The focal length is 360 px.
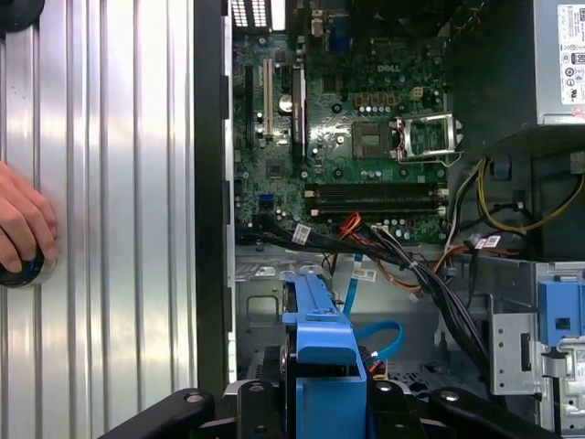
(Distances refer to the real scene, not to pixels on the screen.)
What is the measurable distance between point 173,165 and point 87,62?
15.9 centimetres

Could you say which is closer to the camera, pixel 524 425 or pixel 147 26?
pixel 524 425

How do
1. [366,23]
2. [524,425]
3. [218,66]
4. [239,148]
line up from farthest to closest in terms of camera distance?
[239,148], [366,23], [218,66], [524,425]

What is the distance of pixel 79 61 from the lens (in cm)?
42.9

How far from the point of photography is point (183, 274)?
0.428 m

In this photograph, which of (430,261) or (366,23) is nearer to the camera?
(366,23)

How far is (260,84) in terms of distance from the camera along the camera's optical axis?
0.410 m

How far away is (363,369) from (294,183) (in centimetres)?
31.4

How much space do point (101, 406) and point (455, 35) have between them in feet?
1.944

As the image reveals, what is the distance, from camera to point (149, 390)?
42.6 cm

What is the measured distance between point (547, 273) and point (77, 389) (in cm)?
49.6

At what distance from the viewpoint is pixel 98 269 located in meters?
0.426

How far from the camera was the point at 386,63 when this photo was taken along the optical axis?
41.8 centimetres

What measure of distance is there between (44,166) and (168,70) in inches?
7.34

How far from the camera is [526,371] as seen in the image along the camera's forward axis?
0.269m

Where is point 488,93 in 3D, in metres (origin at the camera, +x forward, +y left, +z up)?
(0.342, -0.189, 0.123)

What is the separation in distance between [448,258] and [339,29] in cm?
27.6

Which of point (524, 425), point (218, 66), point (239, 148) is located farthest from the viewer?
point (239, 148)

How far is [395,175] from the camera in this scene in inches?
16.36

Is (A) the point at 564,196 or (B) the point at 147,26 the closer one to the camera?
(A) the point at 564,196

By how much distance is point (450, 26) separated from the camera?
1.310ft

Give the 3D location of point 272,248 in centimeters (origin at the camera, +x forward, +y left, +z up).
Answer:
(42.0, 2.0, -2.9)

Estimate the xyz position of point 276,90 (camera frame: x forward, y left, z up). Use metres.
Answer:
(0.410, 0.016, 0.151)
